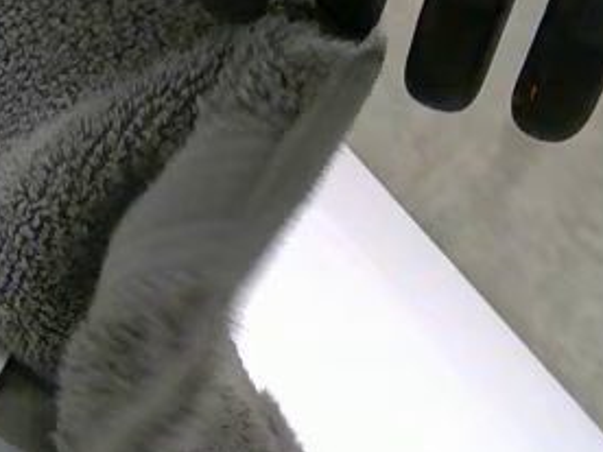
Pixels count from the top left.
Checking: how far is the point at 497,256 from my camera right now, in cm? approx. 68.2 cm
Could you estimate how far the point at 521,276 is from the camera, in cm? approx. 67.2 cm
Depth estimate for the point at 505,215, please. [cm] approx. 68.2 cm
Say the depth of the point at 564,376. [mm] approx. 649 mm
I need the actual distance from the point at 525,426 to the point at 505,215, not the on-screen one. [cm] approx. 18.1 cm
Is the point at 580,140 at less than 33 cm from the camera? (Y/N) N
